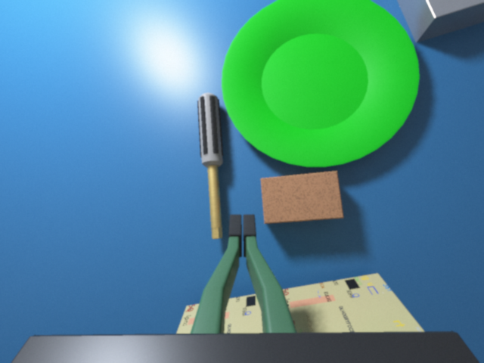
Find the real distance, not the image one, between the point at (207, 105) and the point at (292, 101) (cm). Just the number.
8.3

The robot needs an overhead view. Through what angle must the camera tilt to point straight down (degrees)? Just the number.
12

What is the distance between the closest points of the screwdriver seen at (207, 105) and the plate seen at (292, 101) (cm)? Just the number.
0.6

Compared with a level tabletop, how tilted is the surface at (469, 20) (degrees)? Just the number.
90

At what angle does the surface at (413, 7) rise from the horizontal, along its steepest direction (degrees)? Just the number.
90

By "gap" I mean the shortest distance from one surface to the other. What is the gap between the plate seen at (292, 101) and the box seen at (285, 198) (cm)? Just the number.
0.6

